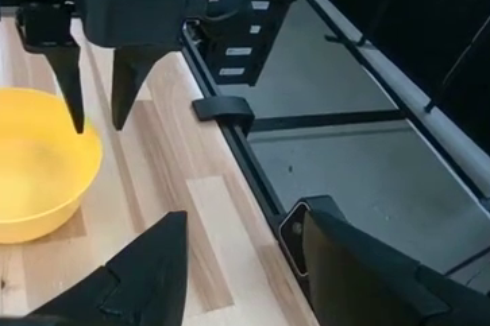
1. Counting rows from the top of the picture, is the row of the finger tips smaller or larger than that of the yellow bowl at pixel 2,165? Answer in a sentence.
The row number is larger for the finger tips.
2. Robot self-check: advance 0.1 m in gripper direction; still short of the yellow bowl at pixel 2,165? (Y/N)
Y
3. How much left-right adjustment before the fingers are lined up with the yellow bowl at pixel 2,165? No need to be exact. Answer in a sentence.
The lateral move that lines the hand up with the yellow bowl at pixel 2,165 is 17 cm left.
